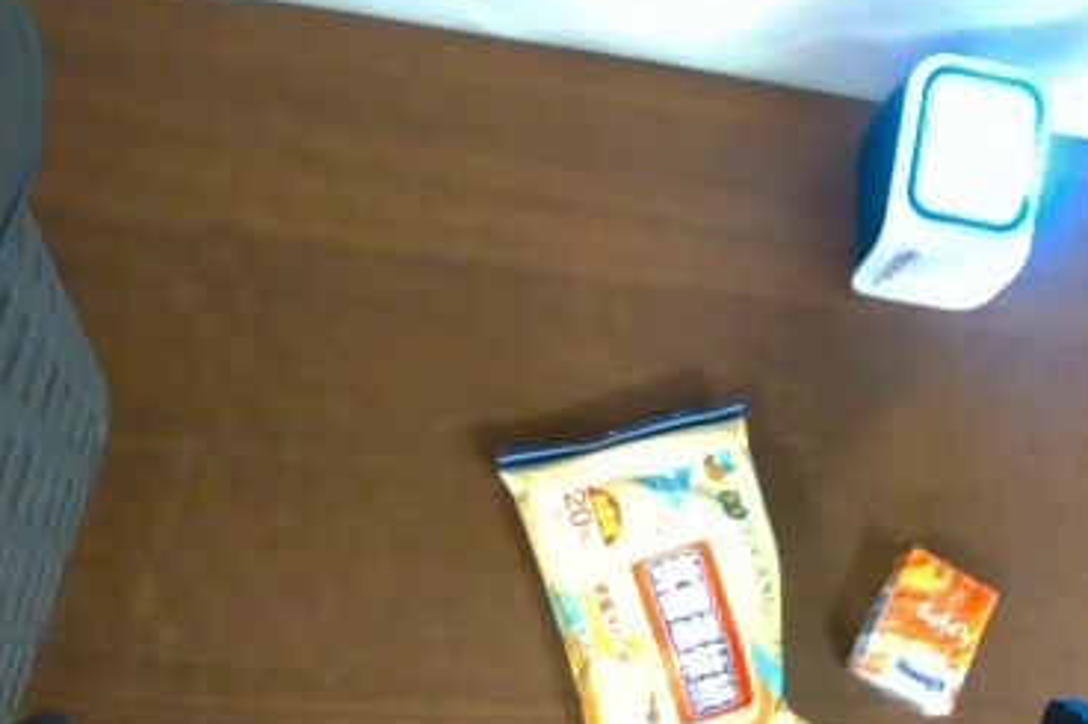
The orange box measures 6 cm across.
The orange box sits 51 cm from the camera.
In the real scene, the orange box @ (912, 654) and the snack bag @ (637, 503) are separated by 17 cm, point to point.
